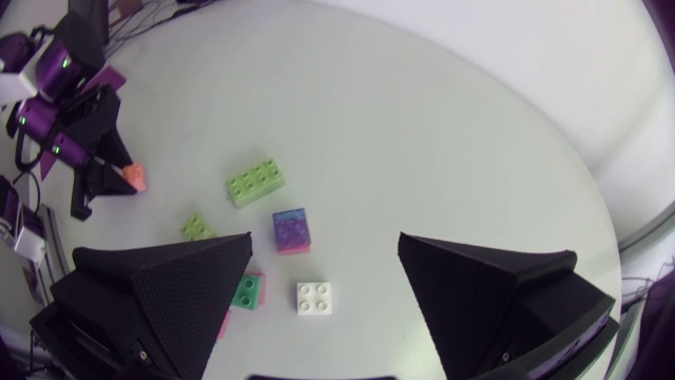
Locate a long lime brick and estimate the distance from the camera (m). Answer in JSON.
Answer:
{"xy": [254, 182], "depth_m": 0.261}

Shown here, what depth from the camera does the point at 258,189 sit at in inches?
10.15

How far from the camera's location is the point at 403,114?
1.180 feet

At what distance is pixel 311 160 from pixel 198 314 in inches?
9.85

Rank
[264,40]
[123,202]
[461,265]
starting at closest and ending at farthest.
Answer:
[461,265], [123,202], [264,40]

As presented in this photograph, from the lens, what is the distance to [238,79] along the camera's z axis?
386 millimetres

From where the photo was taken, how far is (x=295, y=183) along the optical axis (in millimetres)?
286

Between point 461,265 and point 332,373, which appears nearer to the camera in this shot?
point 461,265

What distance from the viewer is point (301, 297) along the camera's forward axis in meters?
0.203

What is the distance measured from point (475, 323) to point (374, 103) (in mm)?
354

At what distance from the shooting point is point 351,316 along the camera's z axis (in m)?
0.212

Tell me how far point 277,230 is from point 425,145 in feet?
0.790

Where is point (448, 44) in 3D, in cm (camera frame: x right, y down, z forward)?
(30.9, -34.2, 49.4)

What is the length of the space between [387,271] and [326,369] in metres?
0.124

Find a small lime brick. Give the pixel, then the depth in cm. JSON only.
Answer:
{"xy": [195, 226], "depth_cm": 22.9}

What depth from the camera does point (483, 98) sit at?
41.4cm

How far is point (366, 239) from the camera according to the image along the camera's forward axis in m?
0.256

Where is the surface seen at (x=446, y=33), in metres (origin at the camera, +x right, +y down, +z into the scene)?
(0.298, -0.364, 0.473)

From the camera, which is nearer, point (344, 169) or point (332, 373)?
point (332, 373)

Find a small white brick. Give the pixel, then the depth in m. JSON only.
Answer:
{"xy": [315, 299], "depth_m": 0.203}
